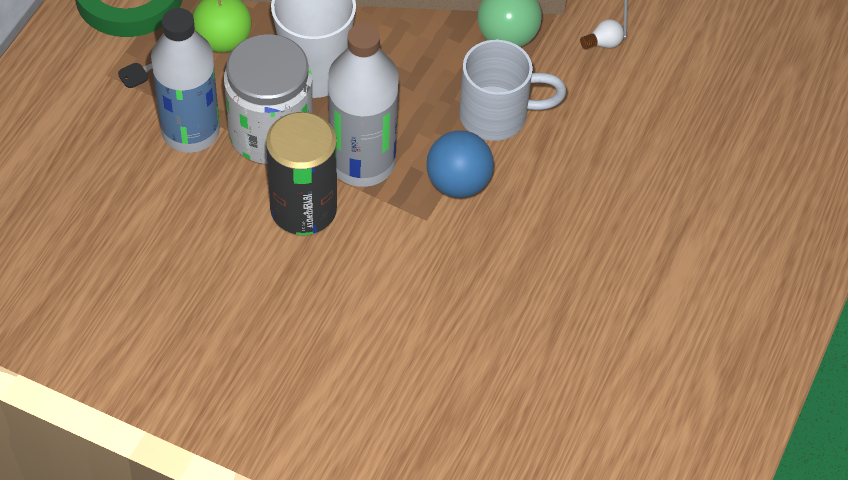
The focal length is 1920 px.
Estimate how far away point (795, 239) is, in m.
1.906
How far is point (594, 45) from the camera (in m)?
2.014
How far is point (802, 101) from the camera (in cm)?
200.0
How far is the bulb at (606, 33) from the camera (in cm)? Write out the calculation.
Physical span ~ 3.5 cm
Edges: (589, 34), (623, 33)
Span in the image = sqrt((623 - 589)**2 + (34 - 33)**2) = 34 px
Distance from the camera = focal length * physical span / span in the image = 1920 * 3.5 / 34 = 197.6 cm
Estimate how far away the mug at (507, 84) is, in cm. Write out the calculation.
Physical span ~ 9.6 cm
Edges: (470, 131), (529, 58)
Span in the image = sqrt((529 - 470)**2 + (131 - 58)**2) = 94 px
Distance from the camera = focal length * physical span / span in the image = 1920 * 9.6 / 94 = 196.1 cm
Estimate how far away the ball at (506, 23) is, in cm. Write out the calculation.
Physical span ~ 6.4 cm
Edges: (478, 23), (540, 23)
Span in the image = 540 - 478 = 62 px
Distance from the camera = focal length * physical span / span in the image = 1920 * 6.4 / 62 = 198.2 cm
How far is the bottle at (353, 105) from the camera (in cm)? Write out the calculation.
Physical span ~ 6.5 cm
Edges: (329, 105), (397, 105)
Span in the image = 397 - 329 = 68 px
Distance from the camera = focal length * physical span / span in the image = 1920 * 6.5 / 68 = 183.5 cm
